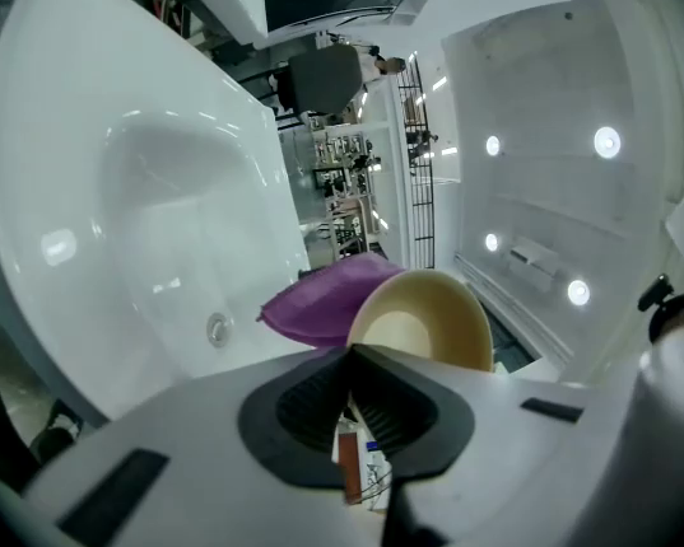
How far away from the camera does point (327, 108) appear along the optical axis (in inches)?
33.71

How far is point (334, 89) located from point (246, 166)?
1023 millimetres

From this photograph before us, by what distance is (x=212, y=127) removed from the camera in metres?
0.144

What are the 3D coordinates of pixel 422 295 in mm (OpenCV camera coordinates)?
(62, 18, 143)

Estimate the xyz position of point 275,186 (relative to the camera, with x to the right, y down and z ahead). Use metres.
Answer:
(-0.117, -0.150, 0.305)

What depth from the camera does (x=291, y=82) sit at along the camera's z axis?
764mm

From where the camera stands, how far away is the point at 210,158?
0.156 meters

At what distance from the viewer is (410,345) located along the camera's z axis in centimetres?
15.4

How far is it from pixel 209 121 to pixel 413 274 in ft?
0.790

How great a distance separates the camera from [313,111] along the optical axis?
2.848 ft

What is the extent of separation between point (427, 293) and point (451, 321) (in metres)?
0.035

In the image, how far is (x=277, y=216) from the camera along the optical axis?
1.012 feet

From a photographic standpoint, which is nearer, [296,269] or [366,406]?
[366,406]

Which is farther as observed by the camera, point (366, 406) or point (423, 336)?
point (423, 336)

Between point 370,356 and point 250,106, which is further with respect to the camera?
point 250,106

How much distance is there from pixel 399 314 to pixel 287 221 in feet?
0.904

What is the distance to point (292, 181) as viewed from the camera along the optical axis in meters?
2.053

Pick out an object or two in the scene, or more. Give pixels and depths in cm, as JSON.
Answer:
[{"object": "bowl", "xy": [431, 322], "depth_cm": 15.2}]
